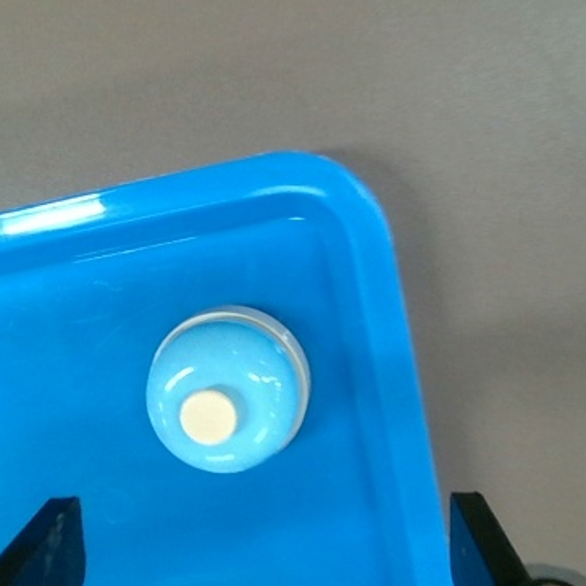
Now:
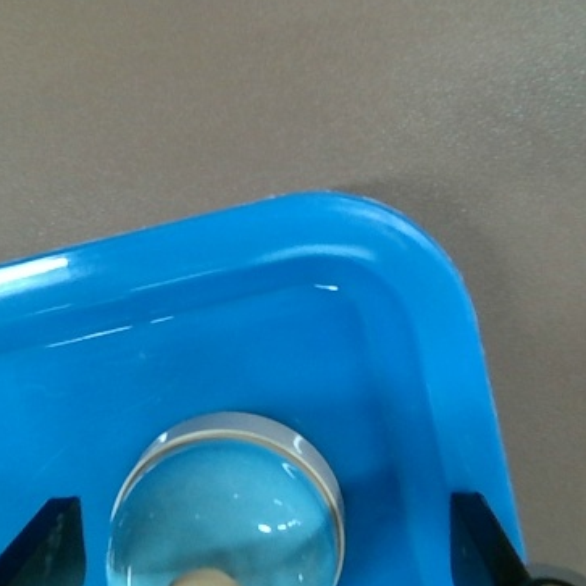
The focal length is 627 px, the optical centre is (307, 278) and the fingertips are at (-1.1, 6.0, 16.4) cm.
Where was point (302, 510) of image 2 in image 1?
[279, 372]
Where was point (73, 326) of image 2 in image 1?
[128, 240]
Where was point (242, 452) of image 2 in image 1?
[242, 328]
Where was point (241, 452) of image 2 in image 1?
[240, 328]
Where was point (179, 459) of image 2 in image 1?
[199, 328]
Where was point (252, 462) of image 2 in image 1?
[248, 335]
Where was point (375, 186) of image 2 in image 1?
[337, 151]
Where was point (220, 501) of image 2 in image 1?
[224, 354]
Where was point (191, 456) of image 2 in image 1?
[207, 327]
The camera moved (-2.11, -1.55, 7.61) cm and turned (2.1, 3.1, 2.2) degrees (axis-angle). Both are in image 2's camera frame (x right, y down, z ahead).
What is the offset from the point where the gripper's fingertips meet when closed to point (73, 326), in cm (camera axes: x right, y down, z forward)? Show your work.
Same point in image 1: (128, 240)
Lens distortion: small
Corrected for the turn = (128, 240) rotated by (-2.1, -3.1, -2.2) degrees = (90, 270)
Disparity in y = 270 - 326 = -56 px
Pixels from centre = 270 - 278 = -8 px
Depth = (focal length · move down - pixels from centre · move ahead) / disparity = (627 · (-1.55) - (-8) · 7.61) / (-56) = (-971.85 - (-60.88)) / (-56) = -910.97 / (-56) = 16.3 cm
Right of the camera = (x - centre x) · depth / focal length = (73 - 307) · 16.3 / 627 = -6.1 cm
Down from the camera = (y - centre y) · depth / focal length = (326 - 278) · 16.3 / 627 = 1.2 cm
From the fingertips = (right, down, depth) - fingertips = (-6.1, 1.2, 16.3) - (-1.1, 6.0, 16.4) = (-5.0, -4.8, -0.1) cm
Between the fingers? no
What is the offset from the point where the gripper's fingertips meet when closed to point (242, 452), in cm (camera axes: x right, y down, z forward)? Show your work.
Same point in image 1: (242, 328)
Lens distortion: small
Corrected for the turn = (242, 328) rotated by (-2.1, -3.1, -2.2) degrees = (210, 355)
Disparity in y = 355 - 452 = -97 px
Pixels from centre = 355 - 278 = 77 px
Depth = (focal length · move down - pixels from centre · move ahead) / disparity = (627 · (-1.55) - 77 · 7.61) / (-97) = (-971.85 - 585.97) / (-97) = -1557.82 / (-97) = 16.1 cm
Right of the camera = (x - centre x) · depth / focal length = (242 - 307) · 16.1 / 627 = -1.7 cm
Down from the camera = (y - centre y) · depth / focal length = (452 - 278) · 16.1 / 627 = 4.5 cm
From the fingertips = (right, down, depth) - fingertips = (-1.7, 4.5, 16.1) - (-1.1, 6.0, 16.4) = (-0.6, -1.5, -0.3) cm
Between the fingers? maybe
